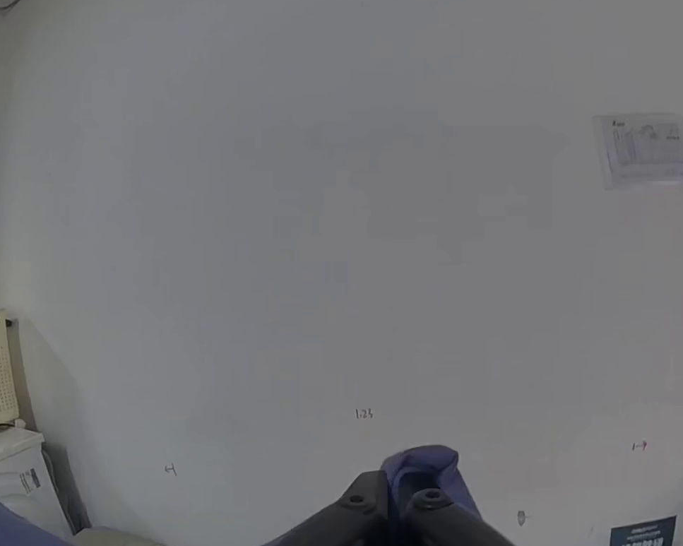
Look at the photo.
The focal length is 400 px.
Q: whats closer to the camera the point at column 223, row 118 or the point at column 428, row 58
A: The point at column 428, row 58
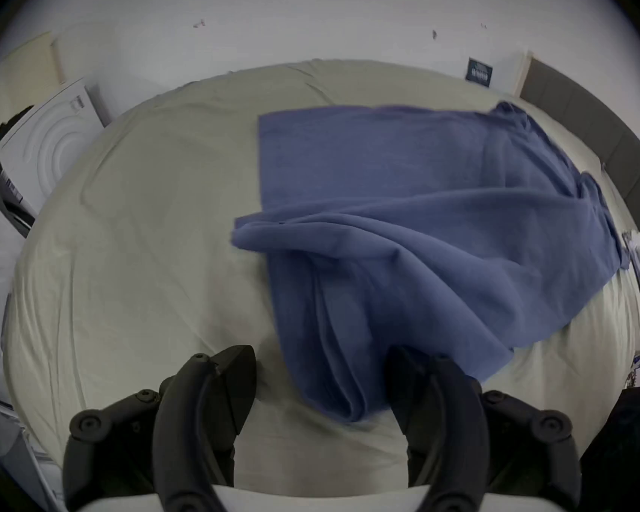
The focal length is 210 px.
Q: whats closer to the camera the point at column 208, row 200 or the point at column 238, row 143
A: The point at column 208, row 200
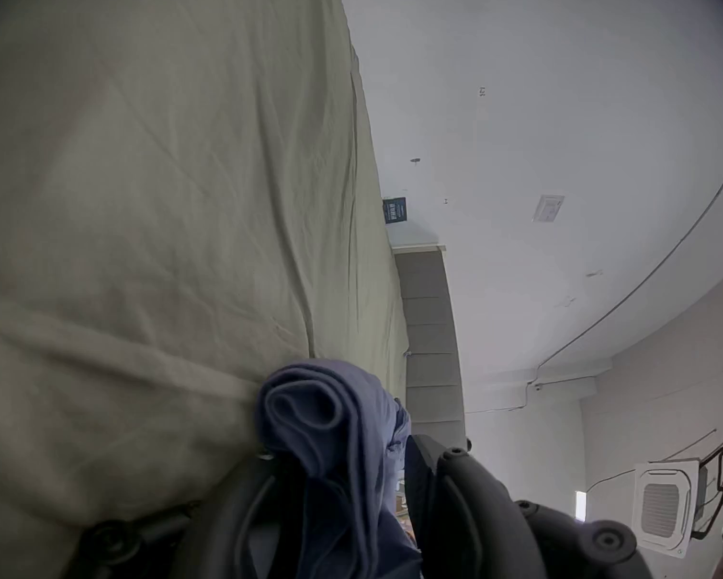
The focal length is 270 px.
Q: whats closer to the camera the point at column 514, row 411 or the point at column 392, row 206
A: The point at column 392, row 206
